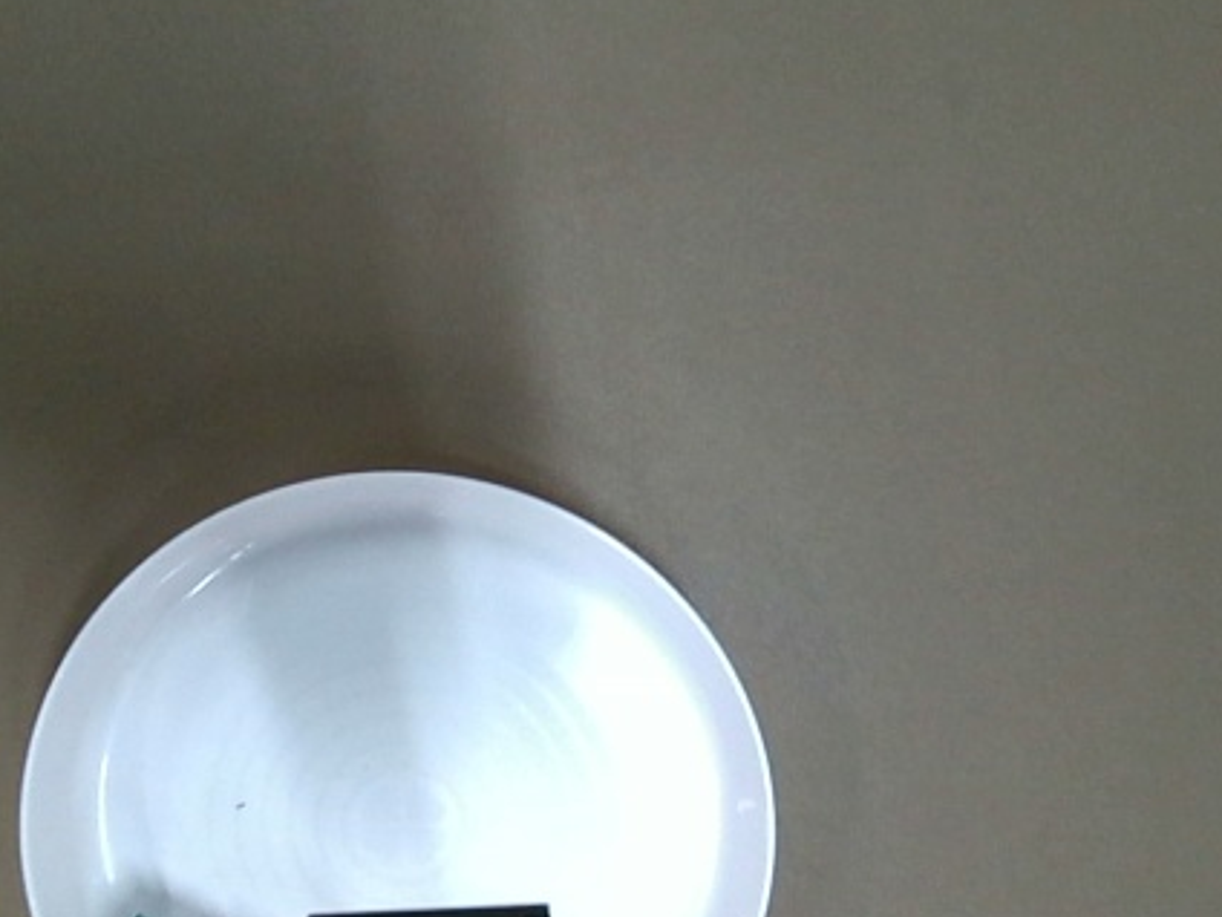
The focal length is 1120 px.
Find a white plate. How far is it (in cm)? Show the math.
Pixel: (384, 690)
Endpoints: (25, 782), (766, 765)
Span in the image = sqrt((766 - 25)^2 + (782 - 765)^2) = 741 px
True span ≈ 18.2 cm
Depth = focal length * true span / span in the image = 1120 * 18.2 / 741 = 27.5 cm
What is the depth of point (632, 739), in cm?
28.1
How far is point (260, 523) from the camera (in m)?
0.264
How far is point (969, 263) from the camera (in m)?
0.269
